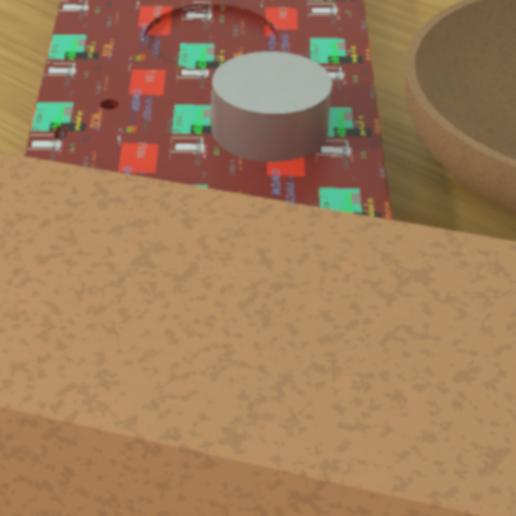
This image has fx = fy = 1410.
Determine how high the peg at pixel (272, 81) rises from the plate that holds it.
20 millimeters.
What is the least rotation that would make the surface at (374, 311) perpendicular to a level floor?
90 deg.
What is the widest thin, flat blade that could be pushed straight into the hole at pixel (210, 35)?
54 millimeters.
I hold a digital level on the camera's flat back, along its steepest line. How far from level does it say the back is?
52 deg.
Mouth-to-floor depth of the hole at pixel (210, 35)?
3 millimeters.
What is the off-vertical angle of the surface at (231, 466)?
1 deg.
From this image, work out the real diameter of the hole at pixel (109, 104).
7 millimeters.
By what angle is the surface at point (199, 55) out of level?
0 deg.
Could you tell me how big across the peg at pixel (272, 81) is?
42 millimeters.
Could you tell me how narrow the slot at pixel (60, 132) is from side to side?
4 millimeters.
